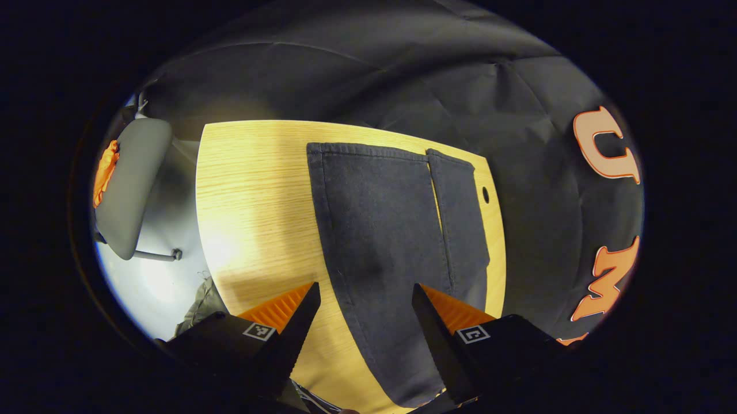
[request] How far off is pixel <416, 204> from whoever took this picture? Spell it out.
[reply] Twenty-nine centimetres
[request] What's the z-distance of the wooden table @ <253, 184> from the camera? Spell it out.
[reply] Sixteen centimetres
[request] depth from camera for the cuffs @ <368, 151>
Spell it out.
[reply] Twenty-five centimetres
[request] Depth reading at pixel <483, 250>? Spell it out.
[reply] Forty-one centimetres
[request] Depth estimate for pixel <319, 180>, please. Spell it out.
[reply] Twenty centimetres
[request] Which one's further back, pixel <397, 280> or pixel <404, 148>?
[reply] Pixel <404, 148>
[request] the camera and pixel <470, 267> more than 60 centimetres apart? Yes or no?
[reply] No
